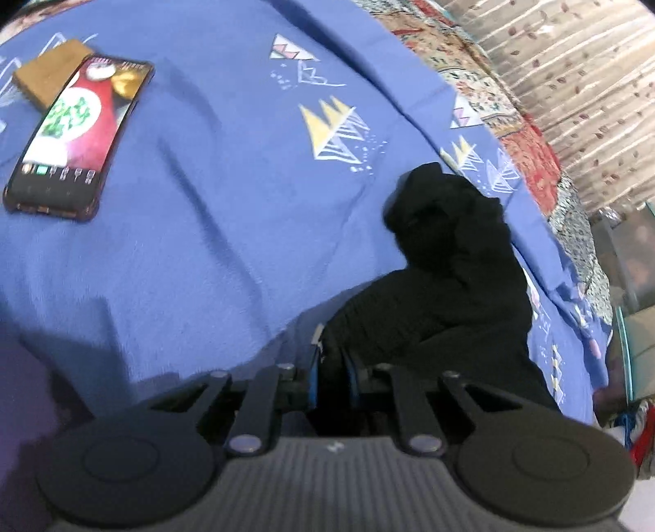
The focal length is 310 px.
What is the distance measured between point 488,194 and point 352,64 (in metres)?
0.323

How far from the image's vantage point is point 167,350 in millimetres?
138

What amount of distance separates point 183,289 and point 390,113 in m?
0.396

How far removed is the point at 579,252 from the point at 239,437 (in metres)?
0.951

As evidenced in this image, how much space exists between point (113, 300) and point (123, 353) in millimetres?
28

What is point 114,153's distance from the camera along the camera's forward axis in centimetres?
14.7

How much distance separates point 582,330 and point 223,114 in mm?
881

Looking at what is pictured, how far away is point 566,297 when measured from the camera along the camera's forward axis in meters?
0.574

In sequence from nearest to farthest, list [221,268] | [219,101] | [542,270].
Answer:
[221,268] → [219,101] → [542,270]

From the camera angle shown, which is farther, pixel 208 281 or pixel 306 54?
pixel 306 54

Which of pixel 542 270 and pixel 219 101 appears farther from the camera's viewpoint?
pixel 542 270

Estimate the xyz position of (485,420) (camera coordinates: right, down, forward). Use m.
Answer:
(0.036, 0.034, 0.063)

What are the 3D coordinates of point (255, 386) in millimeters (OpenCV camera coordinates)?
(-24, 31, 85)

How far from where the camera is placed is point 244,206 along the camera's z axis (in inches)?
7.81

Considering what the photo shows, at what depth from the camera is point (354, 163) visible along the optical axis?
293 mm

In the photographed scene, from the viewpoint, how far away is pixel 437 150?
0.455 meters

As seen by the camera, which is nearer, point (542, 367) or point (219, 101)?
point (219, 101)

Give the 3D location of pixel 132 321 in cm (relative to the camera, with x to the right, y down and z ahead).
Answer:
(-10.4, 2.0, 13.1)

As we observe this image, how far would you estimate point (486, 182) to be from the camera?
1.602ft

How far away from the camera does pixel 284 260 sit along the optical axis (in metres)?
0.205

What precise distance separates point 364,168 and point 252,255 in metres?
0.171

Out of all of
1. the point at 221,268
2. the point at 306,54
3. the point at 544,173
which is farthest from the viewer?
the point at 544,173

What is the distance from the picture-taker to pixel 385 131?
1.209 feet
